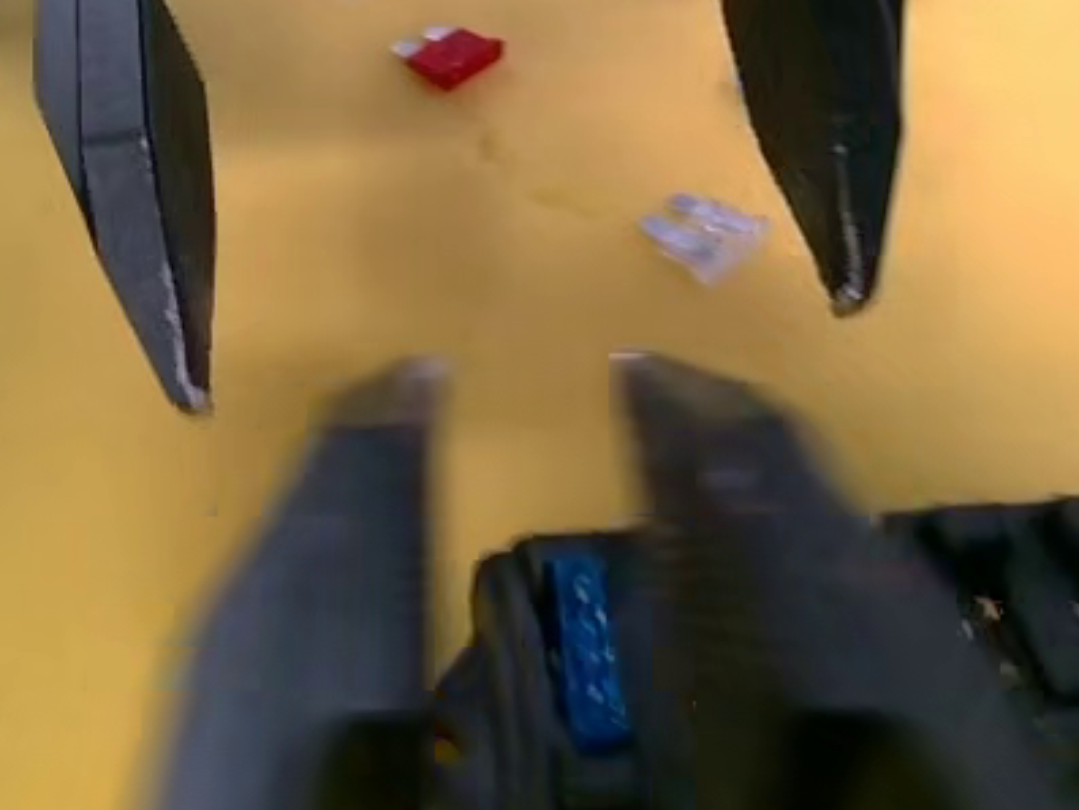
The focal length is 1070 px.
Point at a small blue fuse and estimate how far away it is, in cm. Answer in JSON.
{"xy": [588, 678], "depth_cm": 10.9}
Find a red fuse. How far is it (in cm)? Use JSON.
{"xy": [449, 55], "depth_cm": 22.4}
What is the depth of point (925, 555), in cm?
12.9
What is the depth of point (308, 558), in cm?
7.1
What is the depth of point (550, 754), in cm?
10.6
